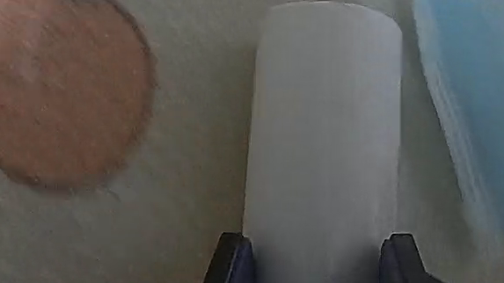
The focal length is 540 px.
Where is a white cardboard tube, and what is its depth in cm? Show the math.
Position in the image: (328, 134)
Endpoints: (246, 185), (397, 192)
Span in the image = √((397 − 246)² + (192 − 185)²) = 151 px
Actual span ≈ 3.5 cm
Distance = focal length × actual span / span in the image = 540 × 3.5 / 151 = 12.5 cm
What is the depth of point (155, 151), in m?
0.146
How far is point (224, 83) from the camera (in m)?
0.161
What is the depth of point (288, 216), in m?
0.119
